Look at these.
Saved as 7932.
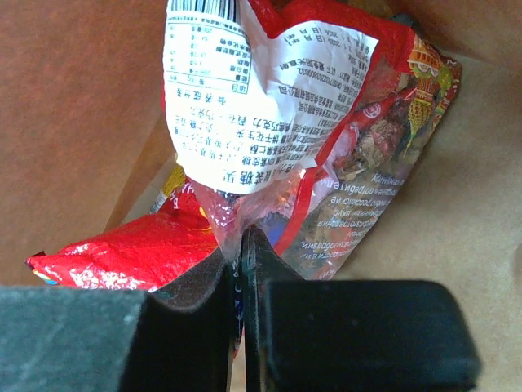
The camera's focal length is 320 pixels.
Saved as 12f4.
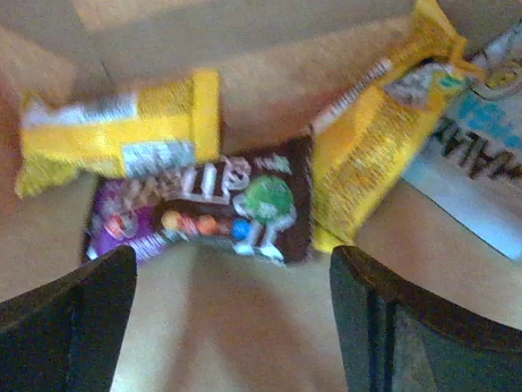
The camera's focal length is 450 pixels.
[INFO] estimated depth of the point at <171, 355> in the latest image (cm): 18.4
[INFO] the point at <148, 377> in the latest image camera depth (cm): 18.0
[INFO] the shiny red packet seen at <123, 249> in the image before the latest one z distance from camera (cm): 14.6
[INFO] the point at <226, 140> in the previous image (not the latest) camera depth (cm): 9.8
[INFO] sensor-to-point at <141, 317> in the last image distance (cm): 19.8
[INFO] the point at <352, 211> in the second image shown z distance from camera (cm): 18.2
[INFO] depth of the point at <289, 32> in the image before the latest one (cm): 10.4
